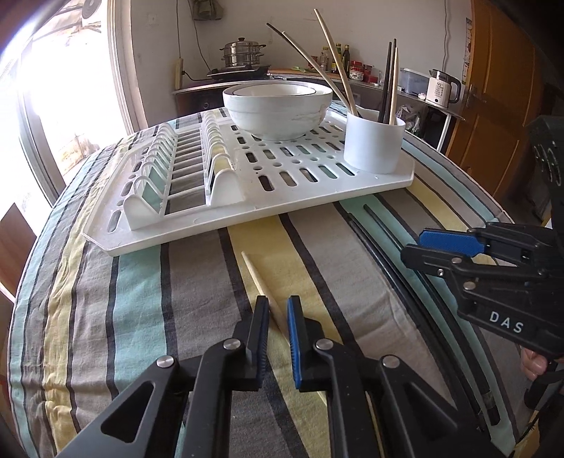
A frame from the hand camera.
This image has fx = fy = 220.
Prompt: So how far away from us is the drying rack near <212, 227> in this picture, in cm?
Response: 16.2

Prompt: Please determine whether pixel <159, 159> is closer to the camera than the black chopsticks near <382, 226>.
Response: no

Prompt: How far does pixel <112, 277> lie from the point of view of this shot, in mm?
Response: 142

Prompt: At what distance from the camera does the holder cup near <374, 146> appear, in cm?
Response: 19.5

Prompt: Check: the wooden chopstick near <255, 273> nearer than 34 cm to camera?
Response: yes

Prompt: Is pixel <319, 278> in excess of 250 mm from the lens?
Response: no

